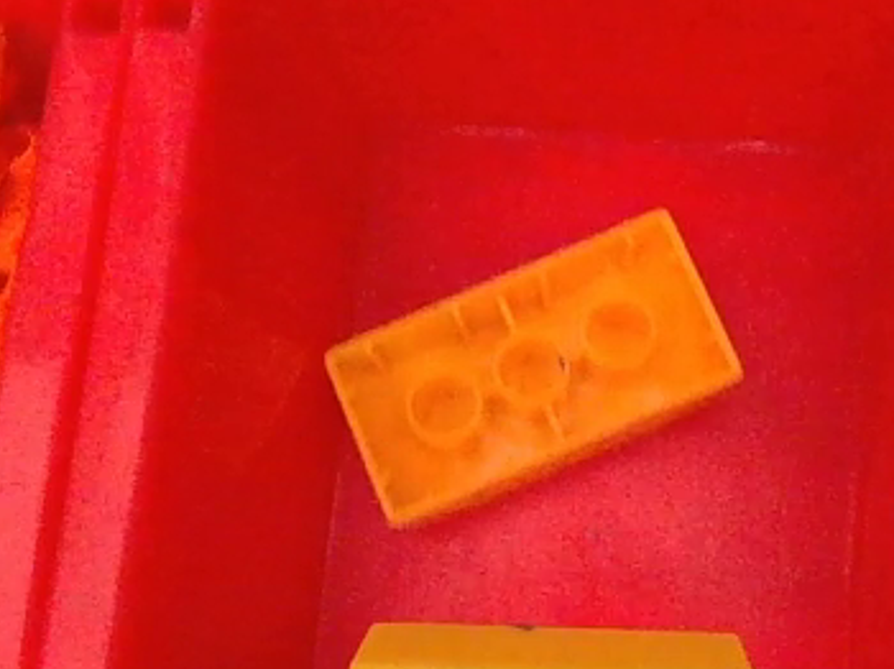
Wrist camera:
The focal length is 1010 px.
If this photo were rotated 90 degrees counterclockwise, would the yellow lego at (588, 343) end up nearer the top or bottom?
top
I want a half-size crop that includes the yellow lego at (588, 343). Which half do I discard, left or right?
left
